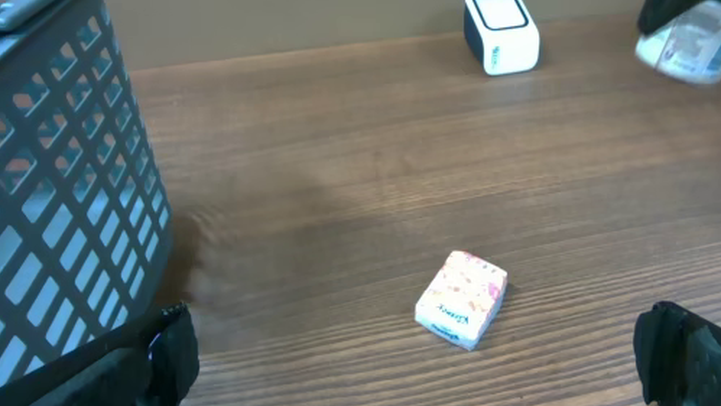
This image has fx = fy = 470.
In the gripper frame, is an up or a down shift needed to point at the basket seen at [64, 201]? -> down
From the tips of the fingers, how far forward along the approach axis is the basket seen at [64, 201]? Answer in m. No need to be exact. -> approx. 0.17 meters
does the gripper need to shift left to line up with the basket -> yes
